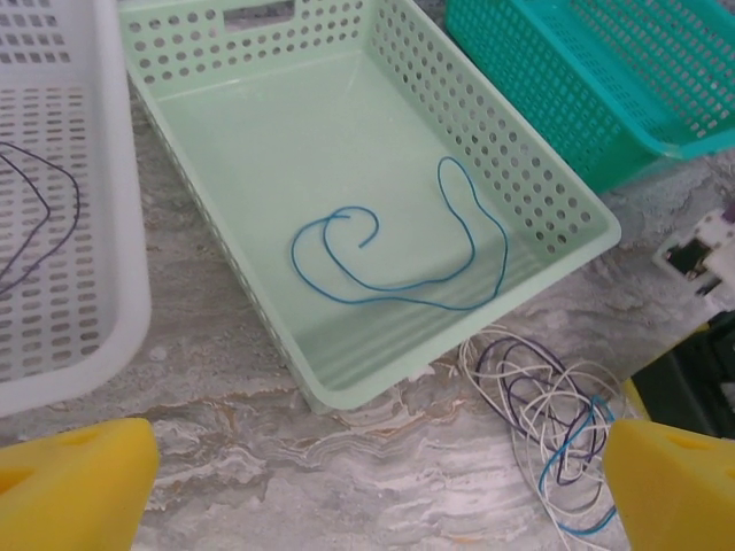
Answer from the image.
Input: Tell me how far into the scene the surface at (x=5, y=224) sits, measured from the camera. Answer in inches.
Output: 12.3 inches
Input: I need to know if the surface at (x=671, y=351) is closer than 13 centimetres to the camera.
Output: no
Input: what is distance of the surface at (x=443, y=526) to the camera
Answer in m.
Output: 0.284 metres
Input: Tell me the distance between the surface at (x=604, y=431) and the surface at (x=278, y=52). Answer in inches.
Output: 17.1 inches
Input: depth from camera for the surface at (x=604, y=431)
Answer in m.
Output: 0.337 metres
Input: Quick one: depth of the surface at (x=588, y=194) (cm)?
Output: 33.4 centimetres
